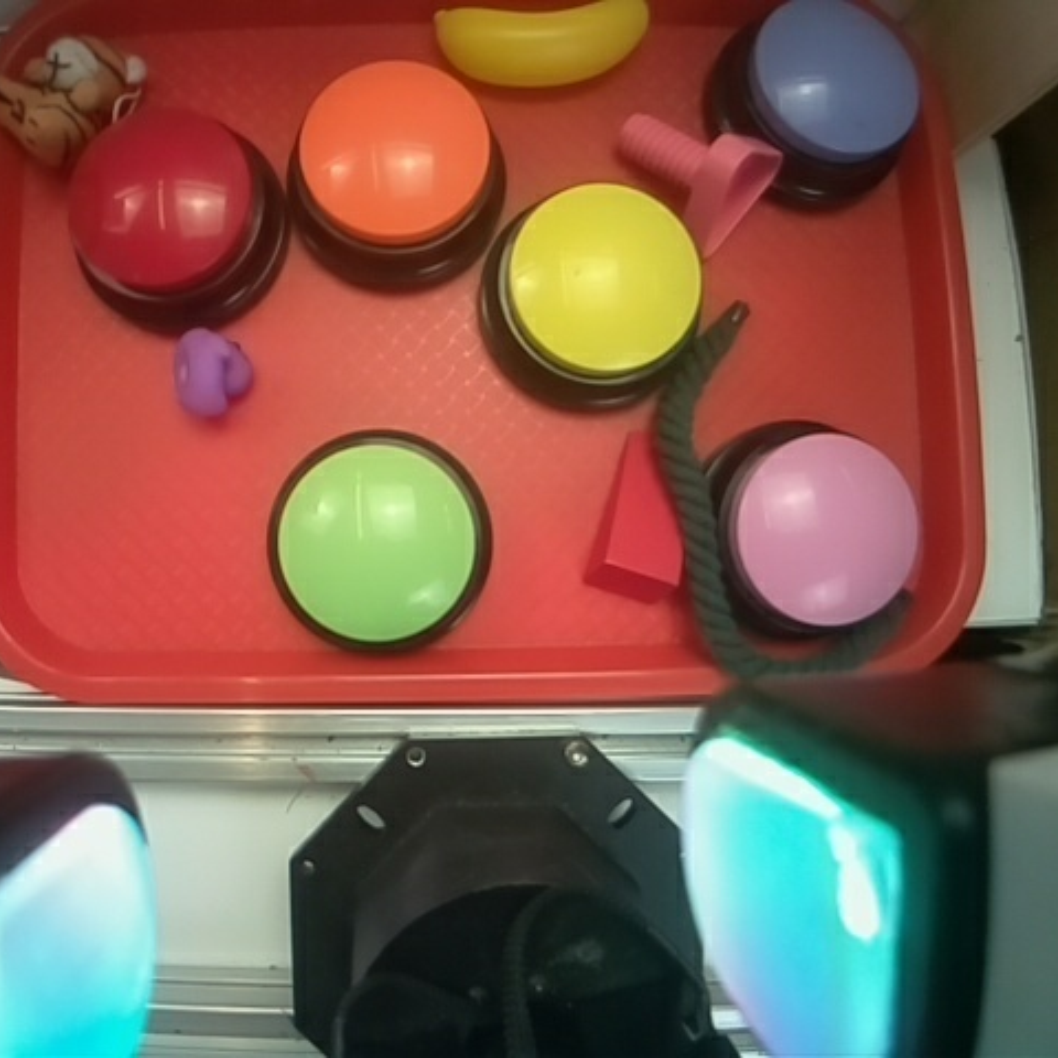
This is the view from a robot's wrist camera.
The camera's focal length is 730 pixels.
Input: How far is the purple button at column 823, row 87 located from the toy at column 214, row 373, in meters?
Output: About 0.265 m
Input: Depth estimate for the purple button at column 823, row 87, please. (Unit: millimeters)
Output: About 273 mm
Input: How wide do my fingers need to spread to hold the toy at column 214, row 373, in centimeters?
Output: About 2.9 cm
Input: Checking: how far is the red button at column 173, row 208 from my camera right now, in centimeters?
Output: About 25.4 cm
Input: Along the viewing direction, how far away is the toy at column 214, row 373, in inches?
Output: About 10.4 in
